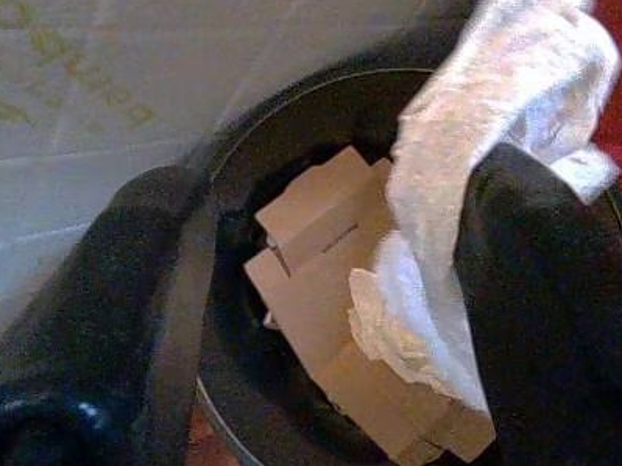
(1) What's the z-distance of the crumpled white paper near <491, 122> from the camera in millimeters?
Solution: 95 mm
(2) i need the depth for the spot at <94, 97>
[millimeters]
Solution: 299 mm
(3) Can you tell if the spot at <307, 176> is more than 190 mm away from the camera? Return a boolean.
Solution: True
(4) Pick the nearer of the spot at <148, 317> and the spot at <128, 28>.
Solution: The spot at <148, 317>
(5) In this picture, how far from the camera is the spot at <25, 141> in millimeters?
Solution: 304 mm
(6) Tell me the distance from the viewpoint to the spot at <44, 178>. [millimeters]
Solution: 343 mm
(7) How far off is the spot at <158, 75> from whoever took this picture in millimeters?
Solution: 307 mm
